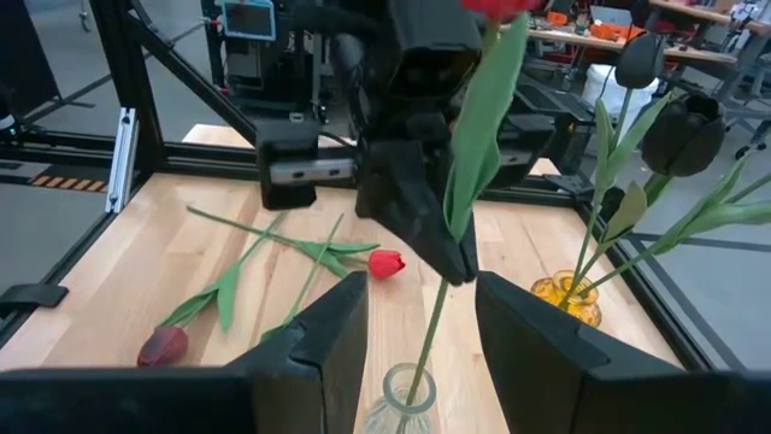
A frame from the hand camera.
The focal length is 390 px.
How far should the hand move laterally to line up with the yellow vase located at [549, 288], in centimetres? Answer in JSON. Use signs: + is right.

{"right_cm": 15.9}

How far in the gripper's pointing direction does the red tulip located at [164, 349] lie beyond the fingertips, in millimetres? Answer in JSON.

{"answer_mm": 197}

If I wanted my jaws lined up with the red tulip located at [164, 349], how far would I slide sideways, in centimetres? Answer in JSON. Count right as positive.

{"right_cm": -21.9}

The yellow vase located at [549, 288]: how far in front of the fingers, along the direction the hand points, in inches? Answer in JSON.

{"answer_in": 10.2}

